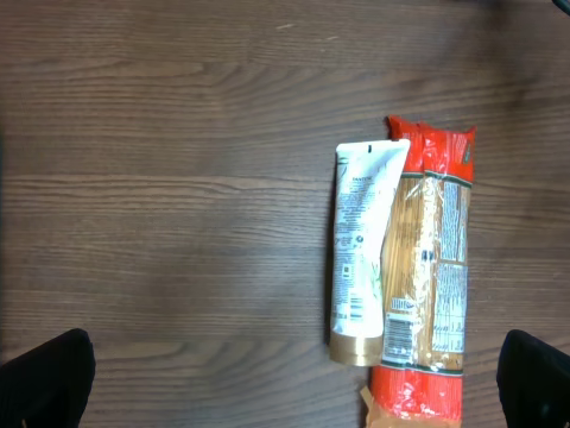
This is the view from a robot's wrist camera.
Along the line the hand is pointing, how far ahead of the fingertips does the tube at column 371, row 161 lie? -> 0.287m from the fingertips.
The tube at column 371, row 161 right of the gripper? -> yes
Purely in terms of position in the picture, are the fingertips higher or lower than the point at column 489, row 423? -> In the picture, the fingertips appear higher than the point at column 489, row 423.
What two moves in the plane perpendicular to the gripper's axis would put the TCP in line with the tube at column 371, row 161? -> It's 0.078m right and 0.045m down.
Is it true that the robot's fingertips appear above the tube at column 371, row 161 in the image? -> No.
